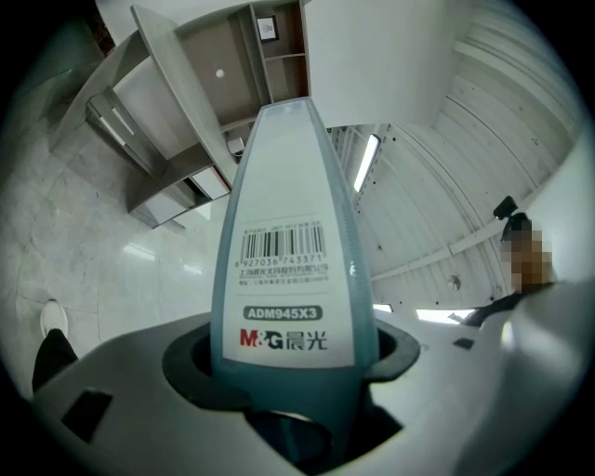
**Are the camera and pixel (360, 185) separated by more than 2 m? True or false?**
true

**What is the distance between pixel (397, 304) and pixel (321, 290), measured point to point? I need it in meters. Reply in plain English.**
The actual distance between pixel (397, 304) and pixel (321, 290) is close to 4.260 m.

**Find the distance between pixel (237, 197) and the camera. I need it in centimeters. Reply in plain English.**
From where the picture was taken, pixel (237, 197) is about 9.3 cm away.

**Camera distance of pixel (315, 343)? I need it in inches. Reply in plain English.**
The z-distance from the camera to pixel (315, 343) is 2.1 in.

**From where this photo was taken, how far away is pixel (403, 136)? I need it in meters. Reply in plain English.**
Measured from the camera, pixel (403, 136) is 1.594 m away.

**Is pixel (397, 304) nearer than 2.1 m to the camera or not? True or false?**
false

